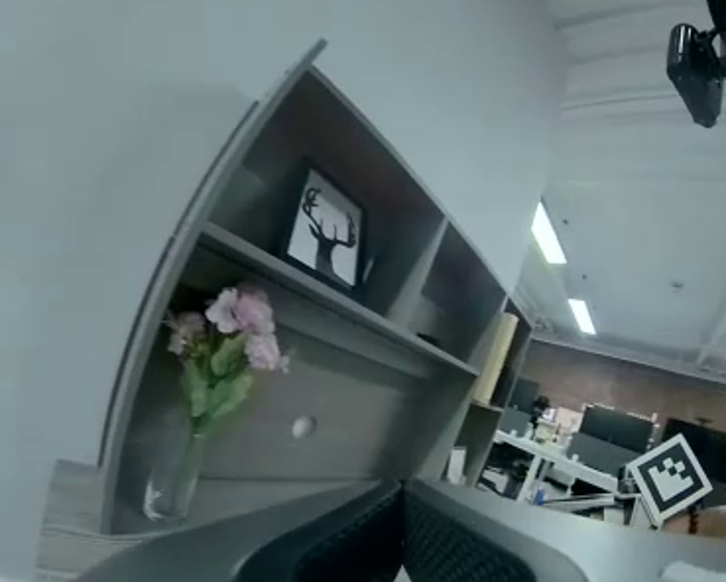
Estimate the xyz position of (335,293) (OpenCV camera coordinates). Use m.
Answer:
(-0.034, 0.003, 0.371)

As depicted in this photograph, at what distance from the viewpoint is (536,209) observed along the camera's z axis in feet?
3.494

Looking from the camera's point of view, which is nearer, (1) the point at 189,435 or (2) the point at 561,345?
(1) the point at 189,435

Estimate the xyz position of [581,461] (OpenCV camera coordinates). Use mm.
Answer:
(1817, 1385, 1820)

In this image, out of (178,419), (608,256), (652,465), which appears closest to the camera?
(652,465)

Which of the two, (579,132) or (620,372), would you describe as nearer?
(579,132)

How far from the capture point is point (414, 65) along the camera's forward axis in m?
0.618

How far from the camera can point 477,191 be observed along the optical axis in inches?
31.35

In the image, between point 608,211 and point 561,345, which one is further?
point 561,345

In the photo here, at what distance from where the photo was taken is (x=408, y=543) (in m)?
0.082

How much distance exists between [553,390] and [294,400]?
5.378 metres

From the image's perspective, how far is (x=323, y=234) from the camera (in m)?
0.442

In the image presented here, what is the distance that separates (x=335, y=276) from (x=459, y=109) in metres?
0.623

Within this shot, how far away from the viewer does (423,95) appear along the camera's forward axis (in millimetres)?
644

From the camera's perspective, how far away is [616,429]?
1.757 m

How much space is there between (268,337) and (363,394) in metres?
0.314

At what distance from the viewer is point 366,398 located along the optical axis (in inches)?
23.99

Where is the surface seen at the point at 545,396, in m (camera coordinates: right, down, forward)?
(3.202, 1.787, 4.380)

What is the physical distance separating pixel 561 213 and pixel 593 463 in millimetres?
2291

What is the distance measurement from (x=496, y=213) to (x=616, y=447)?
233.3 cm

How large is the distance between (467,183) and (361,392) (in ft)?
1.987

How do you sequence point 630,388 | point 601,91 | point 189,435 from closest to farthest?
point 189,435 → point 601,91 → point 630,388

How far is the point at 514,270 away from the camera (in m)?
0.981
